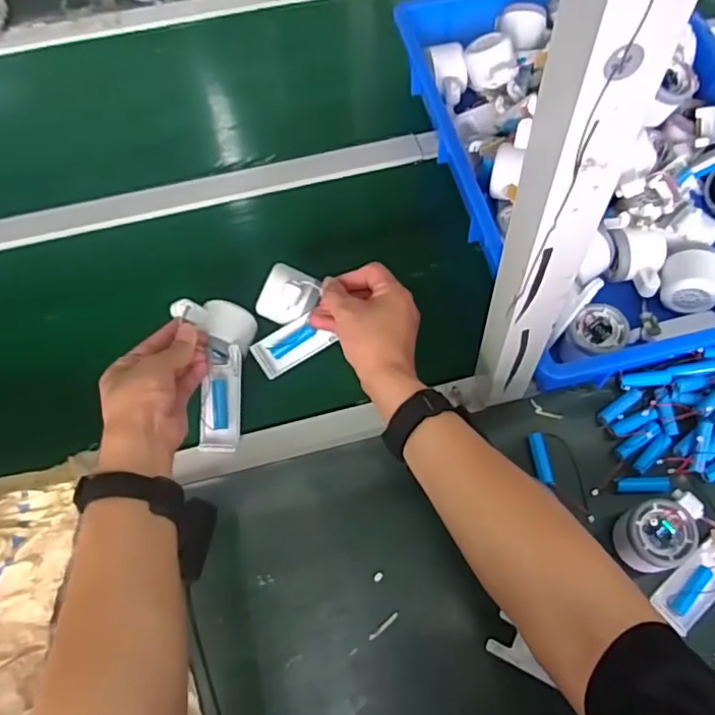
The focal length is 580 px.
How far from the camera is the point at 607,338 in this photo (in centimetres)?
54.7

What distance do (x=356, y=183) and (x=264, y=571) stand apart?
49.8cm

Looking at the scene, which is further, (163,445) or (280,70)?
(280,70)

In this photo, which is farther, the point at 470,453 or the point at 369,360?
the point at 369,360

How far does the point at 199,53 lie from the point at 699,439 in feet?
2.713

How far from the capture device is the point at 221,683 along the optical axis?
503 millimetres

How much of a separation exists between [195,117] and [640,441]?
2.506 ft

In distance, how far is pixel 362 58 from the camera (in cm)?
104.1

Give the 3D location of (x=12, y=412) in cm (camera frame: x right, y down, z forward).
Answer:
(-76.0, 12.9, 136.2)

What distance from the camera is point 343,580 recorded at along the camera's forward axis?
1.688 ft

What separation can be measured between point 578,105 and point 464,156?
0.412m

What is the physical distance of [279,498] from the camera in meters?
0.545

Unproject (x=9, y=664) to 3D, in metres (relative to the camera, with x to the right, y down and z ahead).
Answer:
(-0.273, 0.245, 0.468)

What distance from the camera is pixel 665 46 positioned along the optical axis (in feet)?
0.781

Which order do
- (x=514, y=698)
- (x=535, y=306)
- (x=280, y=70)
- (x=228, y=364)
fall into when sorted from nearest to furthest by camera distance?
(x=535, y=306)
(x=514, y=698)
(x=228, y=364)
(x=280, y=70)

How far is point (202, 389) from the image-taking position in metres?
0.594

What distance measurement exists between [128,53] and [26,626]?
73.3cm

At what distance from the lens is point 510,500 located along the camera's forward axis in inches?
15.50

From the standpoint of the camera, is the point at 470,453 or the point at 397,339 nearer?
the point at 470,453

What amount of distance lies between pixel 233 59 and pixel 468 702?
0.880m

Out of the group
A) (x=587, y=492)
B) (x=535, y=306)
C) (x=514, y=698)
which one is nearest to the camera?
(x=535, y=306)

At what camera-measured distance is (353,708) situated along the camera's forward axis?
0.472m

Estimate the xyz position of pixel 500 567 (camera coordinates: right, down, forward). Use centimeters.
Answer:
(10.1, 14.7, 38.5)
